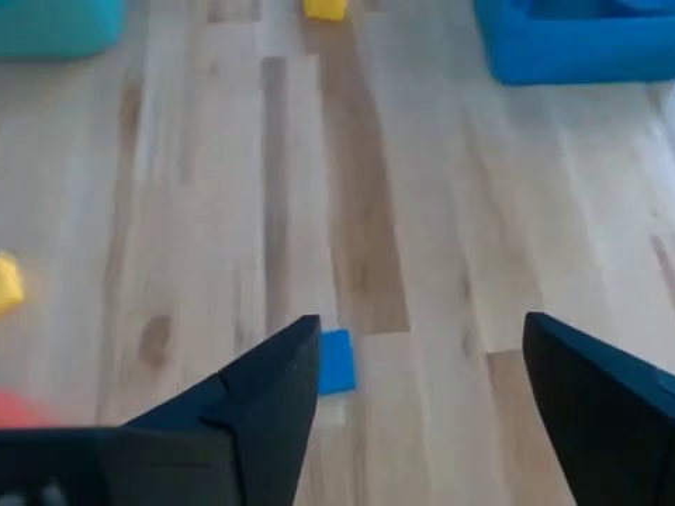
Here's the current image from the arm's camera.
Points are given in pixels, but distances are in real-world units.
distance between the spot at pixel (494, 374) and the spot at pixel (343, 418) = 9.4 cm
point-to-point distance the spot at pixel (287, 114)–the spot at pixel (273, 26) = 9.3 cm
depth to the spot at pixel (651, 340) = 27.3 cm
the spot at pixel (343, 418) depth (from camera) = 26.3 cm
the spot at pixel (287, 114) depth from viewpoint = 34.6 cm
the spot at pixel (651, 340) distance from the spot at pixel (553, 132) = 16.5 cm
distance camera to the spot at pixel (553, 132) = 33.4 cm
